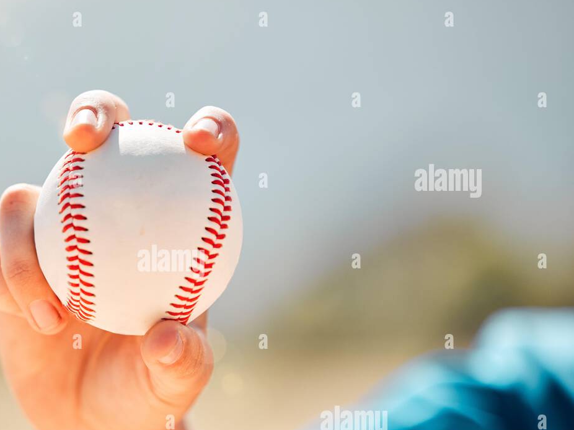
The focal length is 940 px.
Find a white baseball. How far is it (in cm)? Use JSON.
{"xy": [137, 229], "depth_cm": 32.0}
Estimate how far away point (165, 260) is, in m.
0.324
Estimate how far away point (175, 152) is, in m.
0.330
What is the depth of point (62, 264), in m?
0.326
